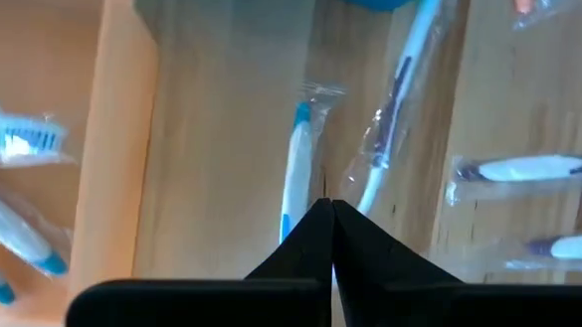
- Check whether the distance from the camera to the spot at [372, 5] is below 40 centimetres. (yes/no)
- Yes
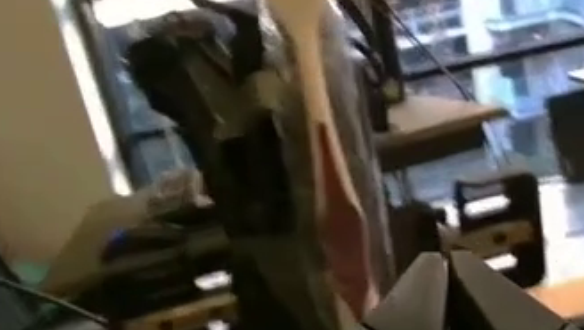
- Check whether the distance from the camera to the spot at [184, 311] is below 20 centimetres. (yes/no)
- No
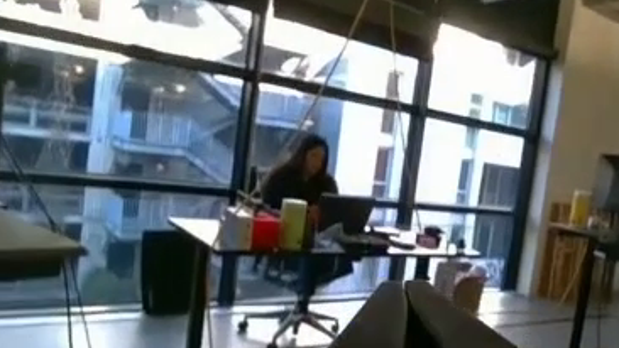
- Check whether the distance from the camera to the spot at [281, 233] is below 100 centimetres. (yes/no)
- No
